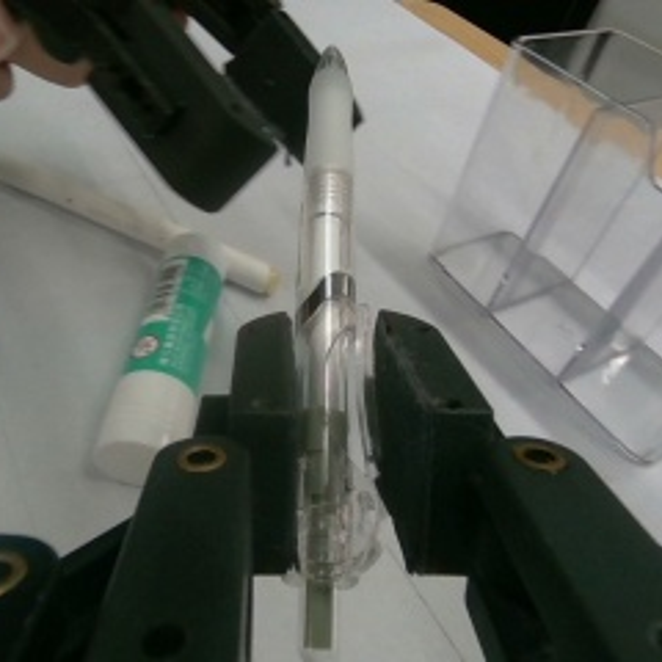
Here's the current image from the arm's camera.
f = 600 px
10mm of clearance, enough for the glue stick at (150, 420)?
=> No.
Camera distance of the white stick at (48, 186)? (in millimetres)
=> 264
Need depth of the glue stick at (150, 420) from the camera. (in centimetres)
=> 17.1
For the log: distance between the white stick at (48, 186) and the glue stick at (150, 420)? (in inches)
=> 5.7
